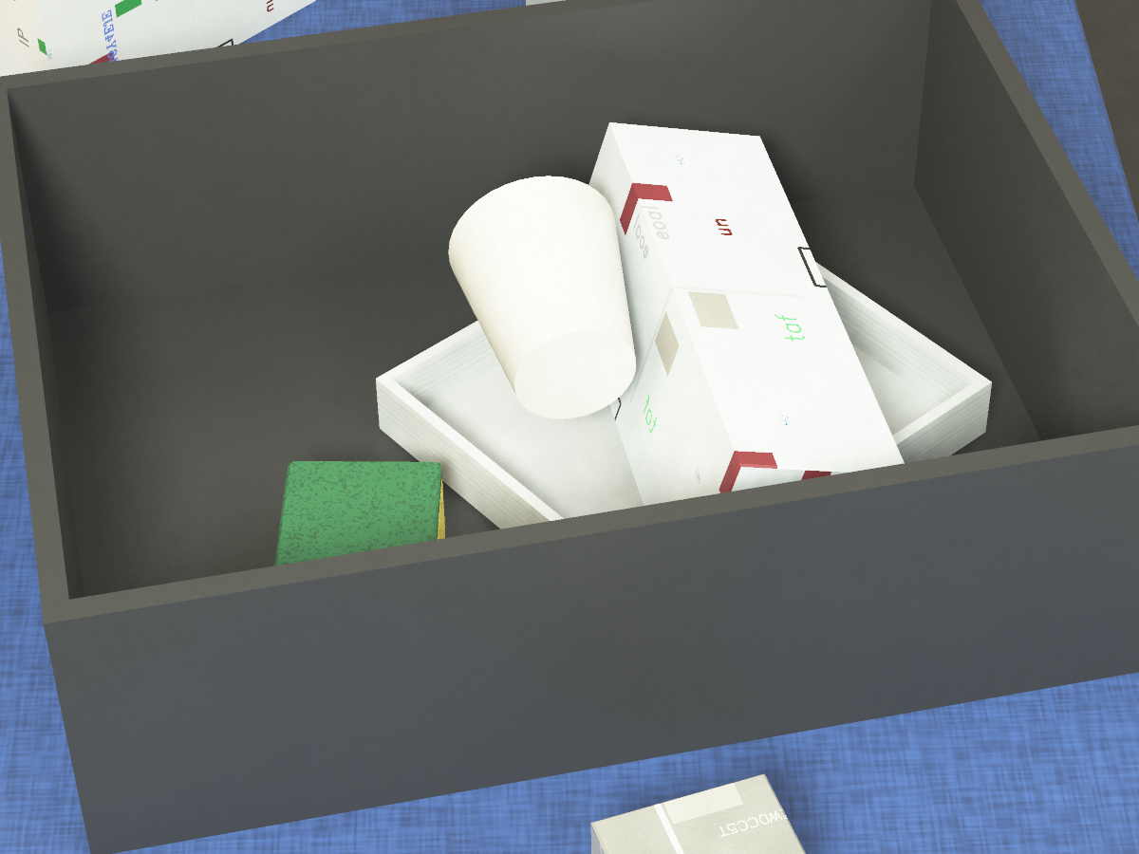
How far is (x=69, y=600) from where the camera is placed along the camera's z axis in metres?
0.90

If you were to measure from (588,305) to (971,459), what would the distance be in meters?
0.17

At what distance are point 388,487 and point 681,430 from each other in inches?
4.40

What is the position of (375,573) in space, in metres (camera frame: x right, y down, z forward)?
(-0.063, 0.048, 0.908)

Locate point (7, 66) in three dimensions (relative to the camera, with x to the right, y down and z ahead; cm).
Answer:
(-25.6, -16.4, 126.8)

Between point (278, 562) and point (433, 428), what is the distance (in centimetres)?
9.9

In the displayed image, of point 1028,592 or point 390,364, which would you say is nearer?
point 1028,592

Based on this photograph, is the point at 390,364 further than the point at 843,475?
Yes

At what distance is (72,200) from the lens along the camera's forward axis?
1.14 metres

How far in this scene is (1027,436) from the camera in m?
1.12

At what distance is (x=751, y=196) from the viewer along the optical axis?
1111mm

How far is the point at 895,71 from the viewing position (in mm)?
1190

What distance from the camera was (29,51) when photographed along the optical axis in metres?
1.24

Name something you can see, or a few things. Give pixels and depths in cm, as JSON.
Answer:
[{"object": "box", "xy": [727, 324], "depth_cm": 104.2}]

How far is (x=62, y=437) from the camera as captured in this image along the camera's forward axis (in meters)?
1.10

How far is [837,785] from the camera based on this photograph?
0.99m

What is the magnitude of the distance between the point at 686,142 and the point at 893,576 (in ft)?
0.80

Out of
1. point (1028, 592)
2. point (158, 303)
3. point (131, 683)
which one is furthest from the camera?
point (158, 303)
